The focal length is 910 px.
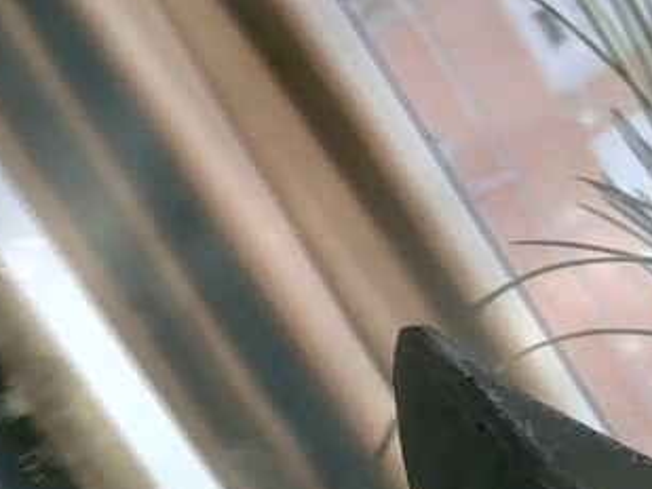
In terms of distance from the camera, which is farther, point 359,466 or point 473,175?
point 359,466

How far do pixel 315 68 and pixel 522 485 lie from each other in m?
0.192

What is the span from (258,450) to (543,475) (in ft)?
0.699

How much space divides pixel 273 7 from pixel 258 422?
0.424ft

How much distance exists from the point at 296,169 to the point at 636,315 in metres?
0.112

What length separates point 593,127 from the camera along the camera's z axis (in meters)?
0.273

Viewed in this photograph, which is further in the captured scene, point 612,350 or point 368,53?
point 612,350

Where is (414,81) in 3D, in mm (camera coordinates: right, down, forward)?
(25, -48, 268)

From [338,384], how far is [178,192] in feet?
0.257

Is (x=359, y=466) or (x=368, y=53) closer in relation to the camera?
(x=368, y=53)

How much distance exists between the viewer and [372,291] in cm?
28.3

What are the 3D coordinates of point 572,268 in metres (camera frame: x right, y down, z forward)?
(0.073, 0.007, 0.283)

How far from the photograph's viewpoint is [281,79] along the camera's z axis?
267 millimetres

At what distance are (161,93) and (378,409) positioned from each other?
0.392 feet

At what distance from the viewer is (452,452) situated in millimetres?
117

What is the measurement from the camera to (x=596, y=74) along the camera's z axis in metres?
0.269

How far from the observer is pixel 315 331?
0.935 feet

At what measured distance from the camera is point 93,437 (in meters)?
0.294

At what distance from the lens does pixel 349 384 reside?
0.289m

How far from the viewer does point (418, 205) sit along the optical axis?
27.7 centimetres

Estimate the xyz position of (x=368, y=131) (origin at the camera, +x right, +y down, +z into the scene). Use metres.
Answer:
(0.012, -0.034, 0.271)
